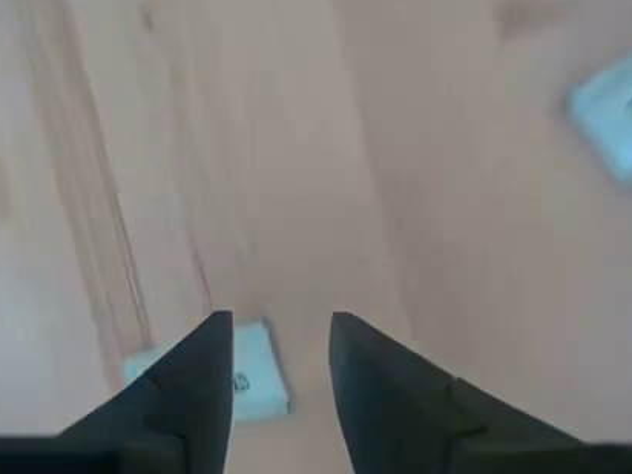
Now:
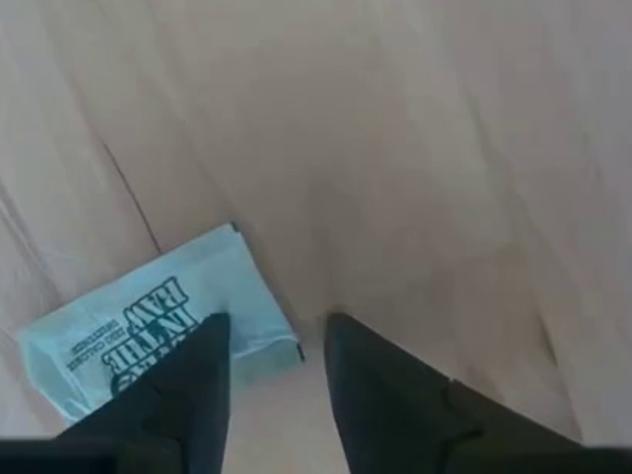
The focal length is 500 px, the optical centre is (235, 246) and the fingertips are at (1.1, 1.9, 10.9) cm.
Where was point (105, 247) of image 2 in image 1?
[185, 318]
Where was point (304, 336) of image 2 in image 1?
[293, 397]
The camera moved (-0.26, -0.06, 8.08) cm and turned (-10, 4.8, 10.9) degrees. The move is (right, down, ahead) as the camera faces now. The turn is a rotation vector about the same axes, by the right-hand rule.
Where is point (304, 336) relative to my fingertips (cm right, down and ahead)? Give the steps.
Match in image 1: (293, 397)
Lens distortion: small
Without the rotation = (293, 397) rotated by (10, -4.8, -10.9) degrees = (268, 296)
Parallax in y = 296 - 336 = -40 px
Pixels from centre = 296 - 246 = 50 px
Depth = (focal length × move down - pixels from centre × move ahead) / parallax = (500 × (-0.06) - 50 × 8.08) / (-40) = (-30 - 404) / (-40) = -434 / (-40) = 10.8 cm
Right of the camera = (x - centre x) × depth / focal length = (304 - 235) × 10.8 / 500 = 1.5 cm
Down from the camera = (y - centre y) × depth / focal length = (336 - 246) × 10.8 / 500 = 1.9 cm
From the fingertips = (right, down, depth) - fingertips = (1.5, 1.9, 10.8) - (1.1, 1.9, 10.9) = (0.4, 0.0, -0.1) cm
Between the fingers? yes
